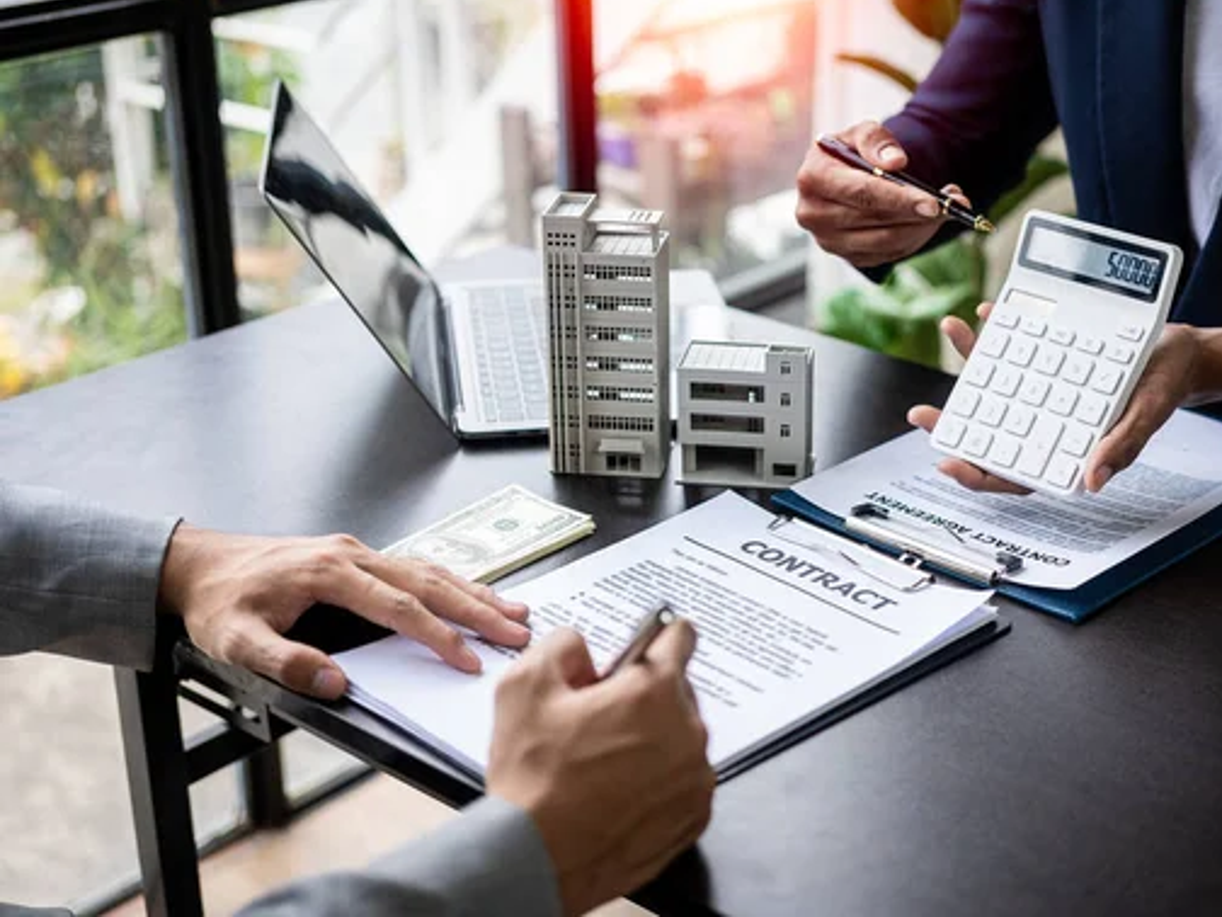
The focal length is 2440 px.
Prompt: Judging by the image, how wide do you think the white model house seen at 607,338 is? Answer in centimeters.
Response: I'd say 7.3 centimeters.

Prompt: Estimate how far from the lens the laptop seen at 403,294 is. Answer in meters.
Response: Roughly 1.661 meters from the viewpoint.

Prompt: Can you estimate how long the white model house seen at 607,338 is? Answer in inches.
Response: Best guess, 6.8 inches.

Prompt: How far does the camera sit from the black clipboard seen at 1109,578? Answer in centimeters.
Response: Approximately 140.8 centimeters.

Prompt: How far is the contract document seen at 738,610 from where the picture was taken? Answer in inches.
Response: Close to 53.7 inches.

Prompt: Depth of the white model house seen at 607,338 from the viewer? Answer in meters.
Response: That's 1.498 meters.

